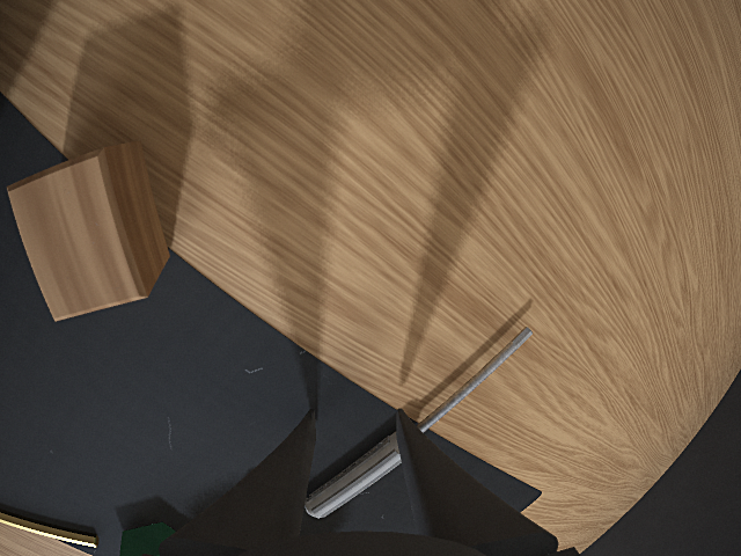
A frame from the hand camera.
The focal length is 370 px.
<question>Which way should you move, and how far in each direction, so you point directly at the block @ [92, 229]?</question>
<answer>Needs 0.06 m left and 0.08 m up to point at the block @ [92, 229].</answer>
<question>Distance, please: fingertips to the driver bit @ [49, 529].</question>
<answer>Estimated at 0.21 m.</answer>
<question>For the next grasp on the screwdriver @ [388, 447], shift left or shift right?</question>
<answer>Right, that's it.</answer>
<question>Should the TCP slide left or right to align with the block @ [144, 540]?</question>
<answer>Left, I think.</answer>
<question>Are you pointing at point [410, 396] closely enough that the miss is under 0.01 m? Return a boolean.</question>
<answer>false</answer>
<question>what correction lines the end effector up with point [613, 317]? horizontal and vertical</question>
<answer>Move 0.16 m right and 0.03 m up to align with point [613, 317].</answer>
